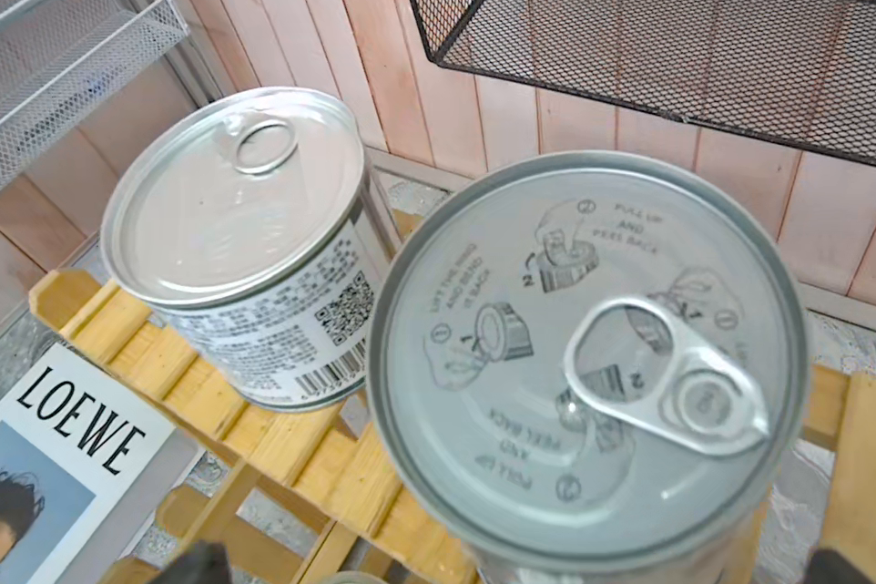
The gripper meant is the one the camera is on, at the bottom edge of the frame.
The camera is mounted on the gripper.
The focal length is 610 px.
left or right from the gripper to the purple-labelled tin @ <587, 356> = Right.
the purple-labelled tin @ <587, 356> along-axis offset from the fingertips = 3 cm.
